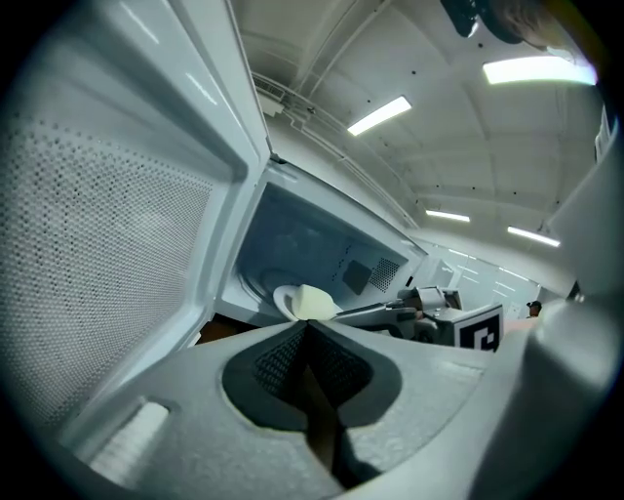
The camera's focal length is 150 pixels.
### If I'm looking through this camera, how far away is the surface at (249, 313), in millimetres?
approximately 204 mm

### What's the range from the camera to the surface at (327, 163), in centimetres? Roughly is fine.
approximately 320 cm

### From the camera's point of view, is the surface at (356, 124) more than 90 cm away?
yes

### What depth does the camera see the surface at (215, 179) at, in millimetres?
approximately 94 mm

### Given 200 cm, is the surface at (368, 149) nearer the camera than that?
no

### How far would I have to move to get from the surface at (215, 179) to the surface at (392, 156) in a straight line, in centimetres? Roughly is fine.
approximately 443 cm

